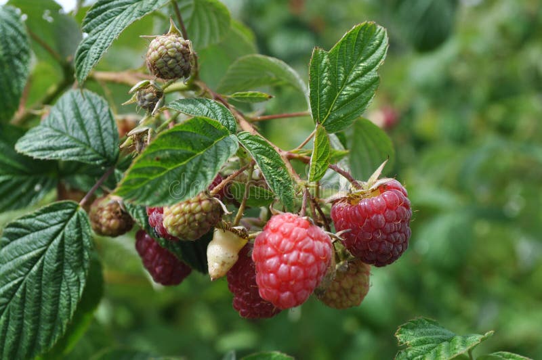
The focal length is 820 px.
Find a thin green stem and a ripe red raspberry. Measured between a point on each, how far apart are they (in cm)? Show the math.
Thin green stem: at (244, 198), depth ≈ 21.8 cm
Ripe red raspberry: at (290, 259), depth ≈ 20.5 cm
Gap in the image plane ≈ 1.9 cm
Depth gap = 21.8 - 20.5 = 1.3 cm
Distance = √(gap in the image plane² + depth gap²) = √(1.9² + 1.3²) = 2.3 cm
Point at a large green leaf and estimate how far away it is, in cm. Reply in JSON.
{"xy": [179, 162], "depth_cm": 20.1}
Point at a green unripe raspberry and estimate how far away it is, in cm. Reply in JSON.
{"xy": [192, 217], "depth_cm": 20.7}
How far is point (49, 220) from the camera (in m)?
0.240
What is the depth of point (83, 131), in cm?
25.1
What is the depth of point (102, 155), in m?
0.249
